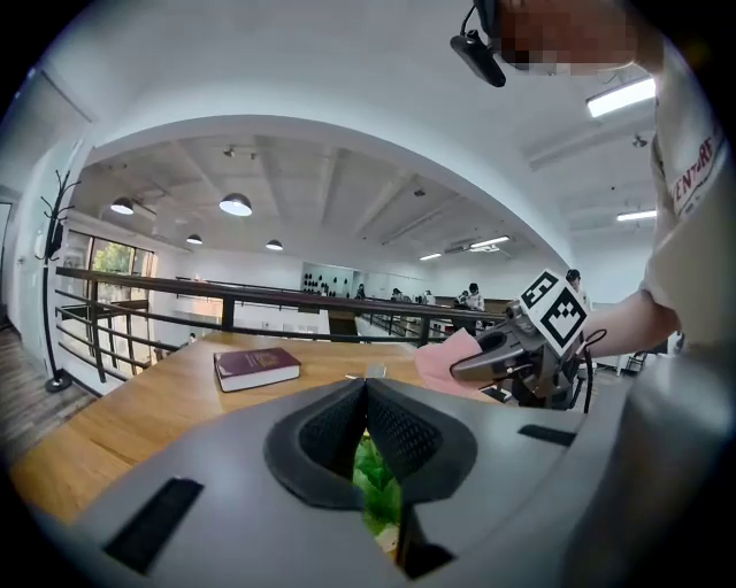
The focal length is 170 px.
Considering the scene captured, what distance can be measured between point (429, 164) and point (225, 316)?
5.825 ft

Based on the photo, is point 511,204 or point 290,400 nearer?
point 290,400

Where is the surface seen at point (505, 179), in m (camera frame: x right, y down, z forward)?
(1.709, -1.389, 1.526)

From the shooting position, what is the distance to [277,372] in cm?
41.6

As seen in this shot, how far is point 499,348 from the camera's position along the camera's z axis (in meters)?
0.188

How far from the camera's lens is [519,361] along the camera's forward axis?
0.542 feet

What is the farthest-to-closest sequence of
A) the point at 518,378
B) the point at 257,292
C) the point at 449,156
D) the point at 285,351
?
the point at 449,156
the point at 257,292
the point at 285,351
the point at 518,378

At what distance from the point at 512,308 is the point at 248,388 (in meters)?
0.559

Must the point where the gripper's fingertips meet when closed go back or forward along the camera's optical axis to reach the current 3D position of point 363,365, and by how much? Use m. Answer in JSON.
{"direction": "forward", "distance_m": 0.520}

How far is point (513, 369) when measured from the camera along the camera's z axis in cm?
17.0

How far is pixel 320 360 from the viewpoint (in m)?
0.625

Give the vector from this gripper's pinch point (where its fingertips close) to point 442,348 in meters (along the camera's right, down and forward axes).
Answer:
(0.104, 0.025, 0.120)

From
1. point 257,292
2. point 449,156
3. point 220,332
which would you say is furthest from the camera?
point 449,156

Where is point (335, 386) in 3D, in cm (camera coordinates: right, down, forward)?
(-1.7, 5.4, 9.4)

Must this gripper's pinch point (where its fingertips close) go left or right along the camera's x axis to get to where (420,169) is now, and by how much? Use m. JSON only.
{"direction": "right", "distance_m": 0.462}

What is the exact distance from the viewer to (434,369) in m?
0.228

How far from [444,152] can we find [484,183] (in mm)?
540

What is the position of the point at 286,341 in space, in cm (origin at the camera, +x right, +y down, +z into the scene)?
(-36.6, 22.6, 76.9)

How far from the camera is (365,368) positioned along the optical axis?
60.7cm

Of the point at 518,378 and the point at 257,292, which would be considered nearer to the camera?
the point at 518,378

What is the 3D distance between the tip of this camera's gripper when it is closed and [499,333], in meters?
0.217

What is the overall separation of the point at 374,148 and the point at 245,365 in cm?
150.1

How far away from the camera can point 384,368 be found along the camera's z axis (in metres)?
0.535

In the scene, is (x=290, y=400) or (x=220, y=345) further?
(x=220, y=345)

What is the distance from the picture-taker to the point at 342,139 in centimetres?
99.6

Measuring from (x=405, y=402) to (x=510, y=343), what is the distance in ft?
0.655

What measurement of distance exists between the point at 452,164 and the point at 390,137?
1.975 ft
